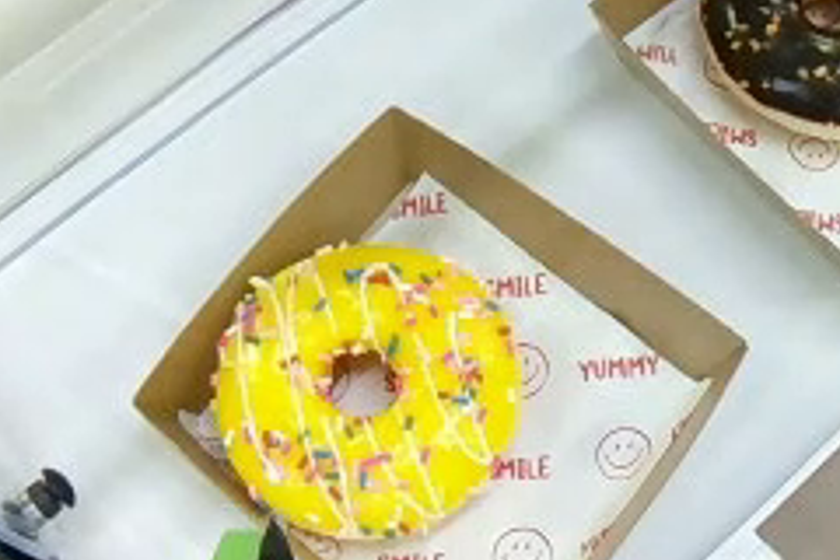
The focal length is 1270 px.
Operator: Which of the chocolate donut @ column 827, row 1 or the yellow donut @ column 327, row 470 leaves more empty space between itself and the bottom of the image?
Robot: the chocolate donut
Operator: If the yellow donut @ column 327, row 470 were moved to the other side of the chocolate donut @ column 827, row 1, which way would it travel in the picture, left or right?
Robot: right
